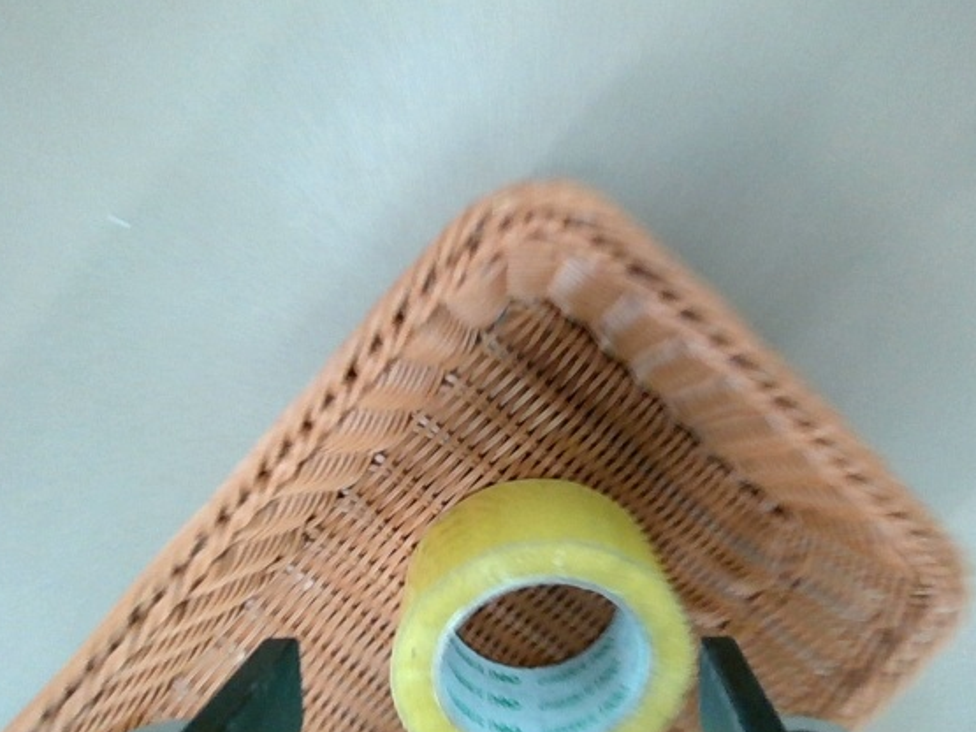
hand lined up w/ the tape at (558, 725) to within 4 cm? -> nope
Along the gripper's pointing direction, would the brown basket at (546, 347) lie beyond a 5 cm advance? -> yep
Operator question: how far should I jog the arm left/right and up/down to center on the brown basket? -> right by 1.0 cm; up by 7.1 cm
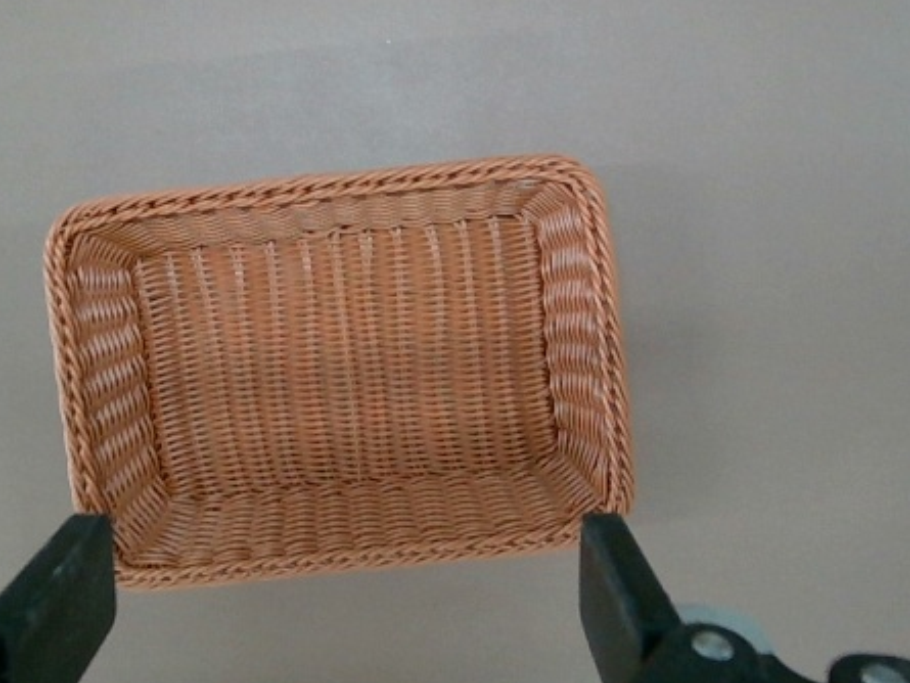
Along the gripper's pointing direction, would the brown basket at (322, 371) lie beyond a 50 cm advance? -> nope
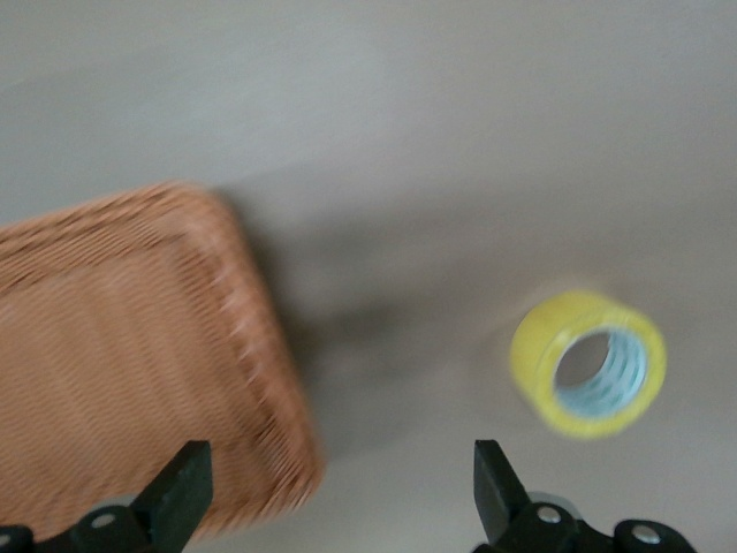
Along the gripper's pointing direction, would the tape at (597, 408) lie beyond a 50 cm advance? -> nope
